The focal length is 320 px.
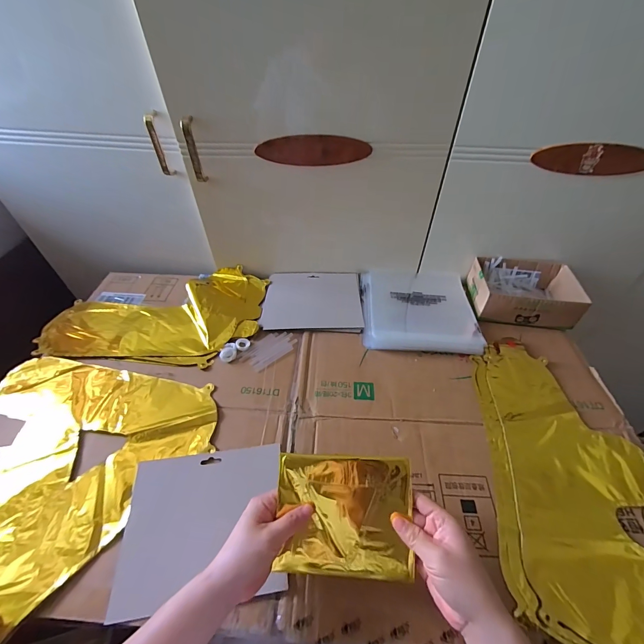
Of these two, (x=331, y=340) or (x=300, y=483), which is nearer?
(x=300, y=483)

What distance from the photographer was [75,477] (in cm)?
44.6

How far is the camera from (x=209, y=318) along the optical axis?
62.5 cm

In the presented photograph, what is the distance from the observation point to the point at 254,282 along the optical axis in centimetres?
71.9

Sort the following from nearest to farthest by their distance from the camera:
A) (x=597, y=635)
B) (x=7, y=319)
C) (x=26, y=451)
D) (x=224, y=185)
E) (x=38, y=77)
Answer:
(x=597, y=635)
(x=26, y=451)
(x=224, y=185)
(x=7, y=319)
(x=38, y=77)

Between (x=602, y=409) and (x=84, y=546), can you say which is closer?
(x=84, y=546)

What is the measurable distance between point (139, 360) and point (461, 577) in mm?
558

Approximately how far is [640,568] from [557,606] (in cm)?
11.9

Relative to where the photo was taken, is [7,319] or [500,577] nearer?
[500,577]

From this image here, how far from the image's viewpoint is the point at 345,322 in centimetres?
64.7

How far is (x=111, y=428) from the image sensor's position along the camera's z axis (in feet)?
1.599

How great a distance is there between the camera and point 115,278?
0.727 m

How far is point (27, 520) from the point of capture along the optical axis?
41.5 centimetres

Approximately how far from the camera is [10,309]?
28.30 inches

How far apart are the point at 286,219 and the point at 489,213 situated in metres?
0.425

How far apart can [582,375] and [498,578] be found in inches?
14.65

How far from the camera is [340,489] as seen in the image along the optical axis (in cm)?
36.8

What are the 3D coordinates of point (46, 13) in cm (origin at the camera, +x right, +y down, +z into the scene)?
(-78.1, -87.8, 89.2)

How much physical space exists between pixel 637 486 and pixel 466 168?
0.572m

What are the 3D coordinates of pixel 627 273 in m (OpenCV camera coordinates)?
(0.634, -0.103, 0.659)

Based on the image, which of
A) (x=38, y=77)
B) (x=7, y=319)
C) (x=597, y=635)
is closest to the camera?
(x=597, y=635)

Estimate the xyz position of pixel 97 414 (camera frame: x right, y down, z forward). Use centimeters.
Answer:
(-34.8, 14.2, 50.4)

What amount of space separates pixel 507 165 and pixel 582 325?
1.379ft
